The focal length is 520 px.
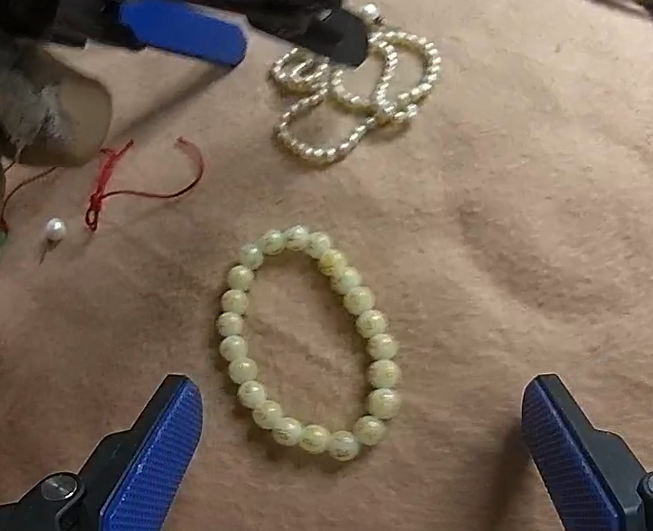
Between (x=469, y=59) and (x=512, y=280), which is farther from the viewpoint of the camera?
(x=469, y=59)

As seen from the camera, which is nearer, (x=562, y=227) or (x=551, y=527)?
(x=551, y=527)

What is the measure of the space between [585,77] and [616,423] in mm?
123

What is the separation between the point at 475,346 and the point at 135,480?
91 mm

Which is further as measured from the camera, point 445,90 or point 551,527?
point 445,90

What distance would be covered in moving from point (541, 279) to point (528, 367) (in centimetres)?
2.6

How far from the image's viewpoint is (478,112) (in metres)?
0.166

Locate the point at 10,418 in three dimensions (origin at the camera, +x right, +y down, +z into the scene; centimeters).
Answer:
(-11.2, 5.5, 15.3)

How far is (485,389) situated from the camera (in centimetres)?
12.7

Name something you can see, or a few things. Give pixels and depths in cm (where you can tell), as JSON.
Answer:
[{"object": "tangled pearl necklace", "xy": [363, 88]}, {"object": "pale green bead bracelet", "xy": [309, 342]}, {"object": "knot", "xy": [95, 206], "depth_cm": 17.8}]

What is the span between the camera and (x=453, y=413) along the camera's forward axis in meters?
0.126

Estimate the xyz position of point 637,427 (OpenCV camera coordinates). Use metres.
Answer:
(0.079, 0.043, 0.112)

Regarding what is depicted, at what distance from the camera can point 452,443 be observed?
0.122m

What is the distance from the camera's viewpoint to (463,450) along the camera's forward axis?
12.1 cm

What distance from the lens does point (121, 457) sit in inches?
3.39

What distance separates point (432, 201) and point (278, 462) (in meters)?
0.088

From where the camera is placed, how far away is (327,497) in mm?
123

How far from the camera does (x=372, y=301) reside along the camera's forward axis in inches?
5.68
